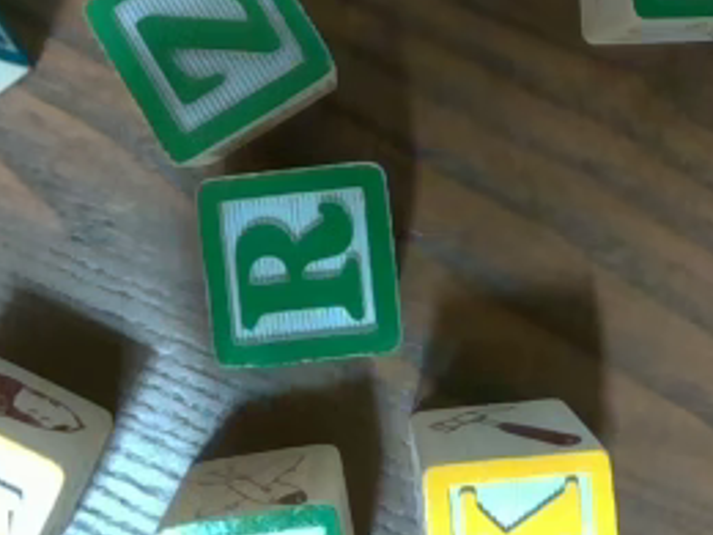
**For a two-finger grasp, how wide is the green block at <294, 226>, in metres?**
0.029 metres

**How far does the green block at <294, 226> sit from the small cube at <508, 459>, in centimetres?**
5.0 centimetres

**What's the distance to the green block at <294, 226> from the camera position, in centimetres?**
13.8 centimetres

